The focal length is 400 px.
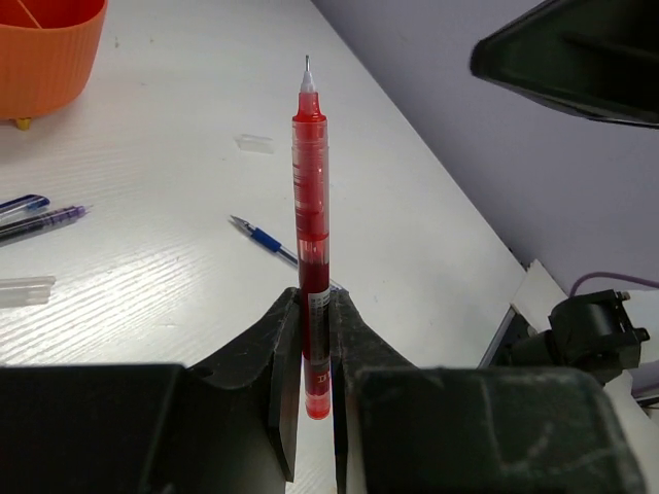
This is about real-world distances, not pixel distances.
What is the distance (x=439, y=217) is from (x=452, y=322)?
18.3 cm

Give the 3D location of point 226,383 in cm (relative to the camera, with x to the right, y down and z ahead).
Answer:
(-1.7, 2.1, 6.5)

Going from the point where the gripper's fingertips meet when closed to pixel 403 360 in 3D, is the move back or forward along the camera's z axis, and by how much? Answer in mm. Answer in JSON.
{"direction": "back", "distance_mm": 68}

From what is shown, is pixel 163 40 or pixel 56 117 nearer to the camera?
pixel 56 117

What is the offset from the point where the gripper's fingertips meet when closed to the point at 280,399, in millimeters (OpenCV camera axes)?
(-5, 15, -64)

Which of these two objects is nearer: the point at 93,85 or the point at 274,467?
the point at 274,467

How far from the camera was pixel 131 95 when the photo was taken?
379mm

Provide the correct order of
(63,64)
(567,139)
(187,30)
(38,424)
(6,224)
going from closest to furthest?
(38,424) < (6,224) < (63,64) < (187,30) < (567,139)

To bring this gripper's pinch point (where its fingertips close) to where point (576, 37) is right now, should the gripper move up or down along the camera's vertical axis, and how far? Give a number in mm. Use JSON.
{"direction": "up", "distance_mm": 101}

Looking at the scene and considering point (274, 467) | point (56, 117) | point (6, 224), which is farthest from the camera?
point (56, 117)

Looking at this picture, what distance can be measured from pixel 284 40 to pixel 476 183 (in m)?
0.419

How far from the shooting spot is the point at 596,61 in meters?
0.160

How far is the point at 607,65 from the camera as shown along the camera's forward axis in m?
0.160

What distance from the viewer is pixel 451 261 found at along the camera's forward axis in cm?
56.9

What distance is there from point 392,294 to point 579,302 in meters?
0.200

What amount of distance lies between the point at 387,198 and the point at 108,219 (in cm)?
35.4

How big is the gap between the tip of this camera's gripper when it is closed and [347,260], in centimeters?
29.1

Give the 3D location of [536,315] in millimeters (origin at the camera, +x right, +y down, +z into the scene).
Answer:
(321, 98, 629)

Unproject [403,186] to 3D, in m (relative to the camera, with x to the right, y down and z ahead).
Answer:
(0.104, -0.098, 0.597)

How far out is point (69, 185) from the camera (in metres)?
0.299

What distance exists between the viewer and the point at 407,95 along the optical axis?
30.33 inches

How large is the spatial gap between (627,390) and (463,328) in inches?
16.45

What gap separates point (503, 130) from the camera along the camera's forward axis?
696 mm

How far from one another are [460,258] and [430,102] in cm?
33.1

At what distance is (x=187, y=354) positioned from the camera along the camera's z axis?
0.287m

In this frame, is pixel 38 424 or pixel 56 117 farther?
pixel 56 117

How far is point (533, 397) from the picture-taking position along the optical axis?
0.033m
